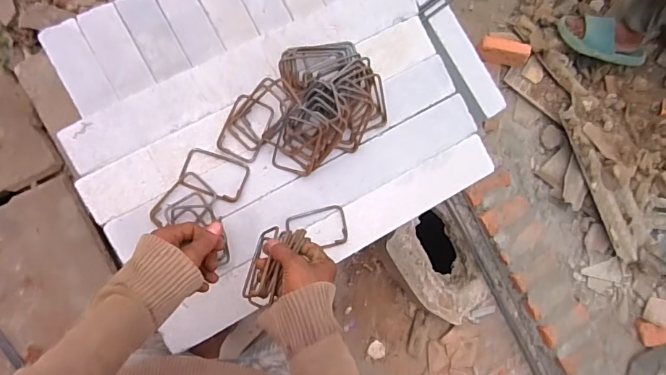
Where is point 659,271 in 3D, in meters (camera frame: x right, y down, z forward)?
(1.071, 0.276, 1.487)

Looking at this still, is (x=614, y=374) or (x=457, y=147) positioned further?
(x=614, y=374)

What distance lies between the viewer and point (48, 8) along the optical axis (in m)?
1.306

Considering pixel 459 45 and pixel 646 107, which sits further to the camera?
pixel 646 107

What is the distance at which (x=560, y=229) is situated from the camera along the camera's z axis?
148.0cm

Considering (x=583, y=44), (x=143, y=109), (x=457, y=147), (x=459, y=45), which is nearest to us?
(x=143, y=109)

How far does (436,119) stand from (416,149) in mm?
61

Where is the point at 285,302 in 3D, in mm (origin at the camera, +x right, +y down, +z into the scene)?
(-53, 129, 521)

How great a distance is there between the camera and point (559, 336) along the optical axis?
1.426 metres

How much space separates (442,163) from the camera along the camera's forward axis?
764mm

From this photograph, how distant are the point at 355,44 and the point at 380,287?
869mm

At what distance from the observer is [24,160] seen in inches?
55.64

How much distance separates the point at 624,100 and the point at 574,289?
2.074ft

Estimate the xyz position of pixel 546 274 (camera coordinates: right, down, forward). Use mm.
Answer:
(665, 269, 1422)

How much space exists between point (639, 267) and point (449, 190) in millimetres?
1115

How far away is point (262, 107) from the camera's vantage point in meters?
0.706

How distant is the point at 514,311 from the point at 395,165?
933mm

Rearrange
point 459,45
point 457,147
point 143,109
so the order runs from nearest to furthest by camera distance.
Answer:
point 143,109 < point 457,147 < point 459,45

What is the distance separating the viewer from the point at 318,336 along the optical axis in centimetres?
49.8

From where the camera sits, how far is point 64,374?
40.7 centimetres

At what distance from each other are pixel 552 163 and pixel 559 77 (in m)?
0.276

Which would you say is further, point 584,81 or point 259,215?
point 584,81

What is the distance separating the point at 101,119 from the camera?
2.236 ft
